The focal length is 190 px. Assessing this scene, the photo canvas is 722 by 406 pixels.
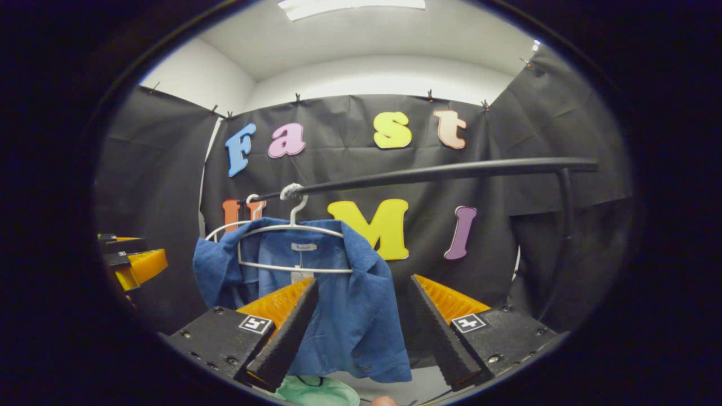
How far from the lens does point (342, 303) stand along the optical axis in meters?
0.30

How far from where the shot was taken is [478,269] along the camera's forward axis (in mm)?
726

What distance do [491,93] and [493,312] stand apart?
177.0 centimetres

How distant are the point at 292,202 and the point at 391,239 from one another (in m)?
0.47

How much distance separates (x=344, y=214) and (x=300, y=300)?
68.1cm

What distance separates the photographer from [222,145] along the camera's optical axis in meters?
0.78

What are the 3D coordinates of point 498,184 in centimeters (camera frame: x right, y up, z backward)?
(74.4, 14.5, -78.8)

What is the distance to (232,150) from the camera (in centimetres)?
76.3

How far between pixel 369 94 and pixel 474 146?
0.69 meters

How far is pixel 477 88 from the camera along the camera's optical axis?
93.6cm

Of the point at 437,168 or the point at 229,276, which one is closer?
the point at 437,168

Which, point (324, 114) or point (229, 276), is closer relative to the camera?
point (229, 276)

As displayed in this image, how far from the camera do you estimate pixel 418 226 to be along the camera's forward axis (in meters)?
0.78

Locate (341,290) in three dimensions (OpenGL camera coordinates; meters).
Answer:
(-0.042, -0.181, -0.312)

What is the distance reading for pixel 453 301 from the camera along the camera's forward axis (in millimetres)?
90

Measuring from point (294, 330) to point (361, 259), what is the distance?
0.22 metres

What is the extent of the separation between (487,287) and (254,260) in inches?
40.54

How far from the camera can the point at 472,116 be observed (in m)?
0.86

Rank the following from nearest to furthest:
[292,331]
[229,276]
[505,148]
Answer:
[292,331] → [229,276] → [505,148]

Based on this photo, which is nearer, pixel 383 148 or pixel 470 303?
pixel 470 303

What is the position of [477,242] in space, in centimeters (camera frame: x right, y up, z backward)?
(56.4, -19.5, -75.1)

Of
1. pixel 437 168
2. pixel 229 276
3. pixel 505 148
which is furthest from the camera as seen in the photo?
pixel 505 148

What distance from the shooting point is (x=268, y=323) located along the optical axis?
0.06 metres
